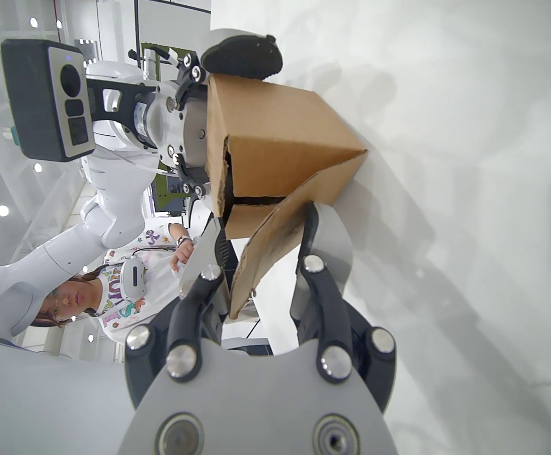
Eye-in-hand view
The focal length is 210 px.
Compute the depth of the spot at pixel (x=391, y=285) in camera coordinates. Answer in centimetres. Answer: 11.9
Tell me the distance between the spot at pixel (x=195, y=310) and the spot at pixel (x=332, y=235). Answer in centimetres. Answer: 6.5
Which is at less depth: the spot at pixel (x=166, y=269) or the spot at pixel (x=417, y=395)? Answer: spot at pixel (x=417, y=395)
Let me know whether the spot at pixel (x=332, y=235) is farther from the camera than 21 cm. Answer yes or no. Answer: no
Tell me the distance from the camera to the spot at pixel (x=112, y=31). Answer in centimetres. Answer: 343.2
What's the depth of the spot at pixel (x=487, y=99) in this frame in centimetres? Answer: 7.2
